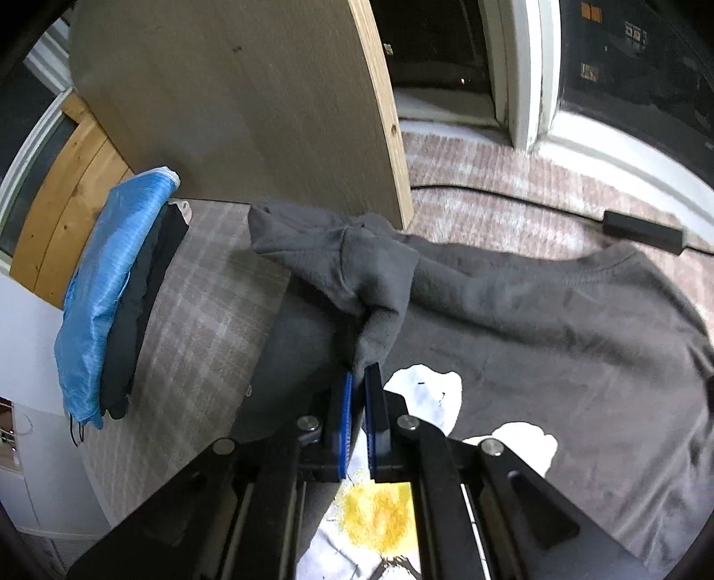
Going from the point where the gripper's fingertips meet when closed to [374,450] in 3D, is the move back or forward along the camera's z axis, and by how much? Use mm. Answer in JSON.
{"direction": "back", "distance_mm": 57}

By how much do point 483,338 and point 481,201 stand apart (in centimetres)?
11.6

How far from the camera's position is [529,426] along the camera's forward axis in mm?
116

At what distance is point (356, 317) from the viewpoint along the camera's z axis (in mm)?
150

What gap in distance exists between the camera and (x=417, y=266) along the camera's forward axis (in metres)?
0.154

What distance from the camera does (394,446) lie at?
0.074 meters

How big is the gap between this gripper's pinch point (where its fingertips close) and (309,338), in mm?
44

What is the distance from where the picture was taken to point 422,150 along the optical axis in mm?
223

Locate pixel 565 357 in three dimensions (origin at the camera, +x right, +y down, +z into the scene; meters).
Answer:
(0.123, 0.037, 0.125)

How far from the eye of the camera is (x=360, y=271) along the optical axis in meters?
0.140

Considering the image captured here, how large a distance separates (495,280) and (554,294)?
4.1cm

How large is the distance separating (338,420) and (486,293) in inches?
4.23

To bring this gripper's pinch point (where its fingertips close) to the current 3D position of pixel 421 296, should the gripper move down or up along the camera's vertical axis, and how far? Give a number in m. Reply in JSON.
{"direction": "up", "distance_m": 0.036}

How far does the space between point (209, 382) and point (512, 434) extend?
0.227 meters

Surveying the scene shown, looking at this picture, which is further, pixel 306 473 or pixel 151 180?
pixel 151 180

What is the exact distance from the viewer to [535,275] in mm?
144

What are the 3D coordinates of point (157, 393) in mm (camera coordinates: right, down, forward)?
(-215, 106, 222)

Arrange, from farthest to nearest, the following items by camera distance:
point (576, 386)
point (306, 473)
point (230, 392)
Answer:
point (230, 392)
point (576, 386)
point (306, 473)

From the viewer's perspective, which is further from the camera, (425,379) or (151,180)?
(151,180)

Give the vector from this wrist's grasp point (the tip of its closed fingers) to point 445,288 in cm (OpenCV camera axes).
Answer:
(4.7, -4.0, 1.7)

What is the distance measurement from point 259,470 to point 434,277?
12.7 cm

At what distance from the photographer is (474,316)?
0.465 ft

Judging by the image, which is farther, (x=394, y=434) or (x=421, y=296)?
(x=421, y=296)

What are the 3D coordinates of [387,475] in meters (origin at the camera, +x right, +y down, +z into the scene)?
(0.009, 0.052, 0.067)

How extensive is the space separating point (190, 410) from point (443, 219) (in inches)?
10.73

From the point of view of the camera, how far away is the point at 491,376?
0.435ft

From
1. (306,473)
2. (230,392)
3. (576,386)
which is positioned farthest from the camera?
(230,392)
